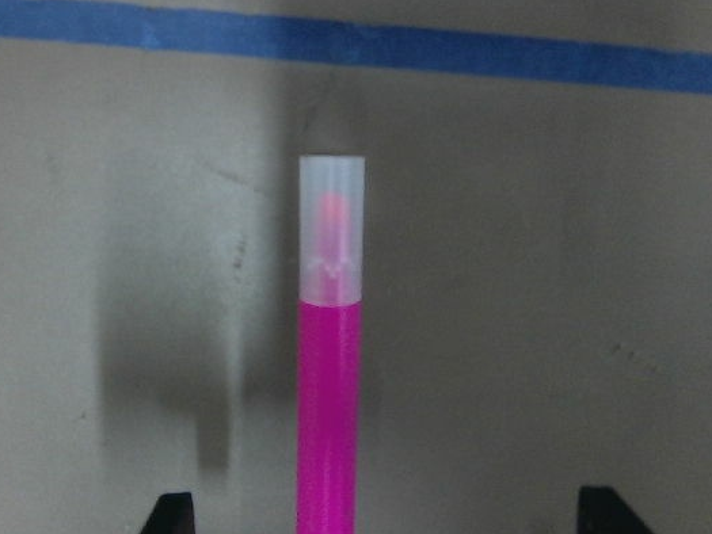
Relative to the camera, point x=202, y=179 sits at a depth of fifteen centimetres.
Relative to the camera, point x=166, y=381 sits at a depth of sixteen centimetres.
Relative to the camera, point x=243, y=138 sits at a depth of fifteen centimetres.
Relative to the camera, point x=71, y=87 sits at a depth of fourteen centimetres.
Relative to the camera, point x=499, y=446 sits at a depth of seventeen centimetres.
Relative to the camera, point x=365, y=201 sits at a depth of fifteen centimetres.
